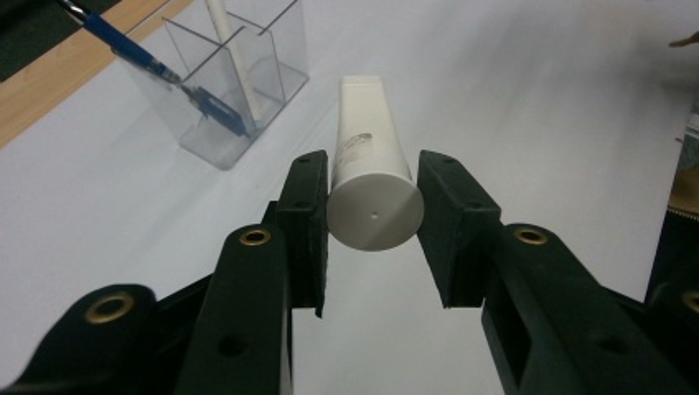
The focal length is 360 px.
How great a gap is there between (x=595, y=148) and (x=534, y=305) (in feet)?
1.04

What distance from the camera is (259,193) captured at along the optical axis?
29.1cm

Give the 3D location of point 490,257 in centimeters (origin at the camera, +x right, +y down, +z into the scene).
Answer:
(3.2, 1.3, 8.0)

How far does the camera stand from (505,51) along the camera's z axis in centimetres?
36.2

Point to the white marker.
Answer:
[368,165]

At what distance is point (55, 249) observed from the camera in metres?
0.27

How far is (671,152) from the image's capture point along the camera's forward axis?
30.8cm

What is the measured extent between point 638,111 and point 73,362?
0.43 m

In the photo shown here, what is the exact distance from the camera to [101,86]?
0.34 metres

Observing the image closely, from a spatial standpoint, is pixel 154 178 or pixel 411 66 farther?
pixel 411 66

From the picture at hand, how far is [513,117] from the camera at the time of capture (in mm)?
325

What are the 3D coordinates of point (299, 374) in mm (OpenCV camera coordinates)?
(-33, 115, 231)

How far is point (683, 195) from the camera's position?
30.1 cm

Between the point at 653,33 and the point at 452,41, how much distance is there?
213 millimetres

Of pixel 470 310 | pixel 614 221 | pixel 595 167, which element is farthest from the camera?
pixel 595 167

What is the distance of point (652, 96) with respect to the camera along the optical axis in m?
0.34

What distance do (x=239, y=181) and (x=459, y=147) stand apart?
7.43 inches

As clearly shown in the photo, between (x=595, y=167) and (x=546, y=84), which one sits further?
(x=546, y=84)
